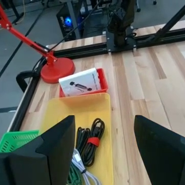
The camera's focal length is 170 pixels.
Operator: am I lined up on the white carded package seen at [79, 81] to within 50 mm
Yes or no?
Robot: no
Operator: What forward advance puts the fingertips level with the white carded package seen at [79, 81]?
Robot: 15.7 in
